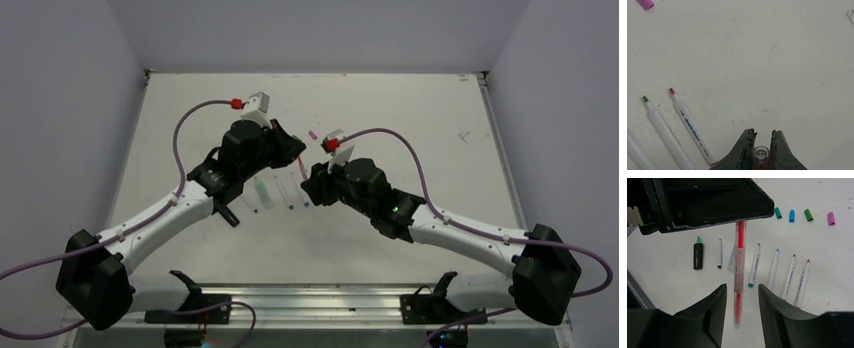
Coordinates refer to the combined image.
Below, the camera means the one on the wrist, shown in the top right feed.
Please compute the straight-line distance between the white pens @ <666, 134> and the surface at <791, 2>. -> 0.328 m
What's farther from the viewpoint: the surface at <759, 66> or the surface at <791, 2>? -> The surface at <791, 2>
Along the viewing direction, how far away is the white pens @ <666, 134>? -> 0.337 m
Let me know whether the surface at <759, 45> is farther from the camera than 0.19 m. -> Yes
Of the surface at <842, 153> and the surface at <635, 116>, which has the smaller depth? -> The surface at <635, 116>
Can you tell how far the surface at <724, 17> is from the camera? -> 0.419 m
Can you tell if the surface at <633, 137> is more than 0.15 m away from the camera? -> Yes
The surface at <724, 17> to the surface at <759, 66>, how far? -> 0.090 m
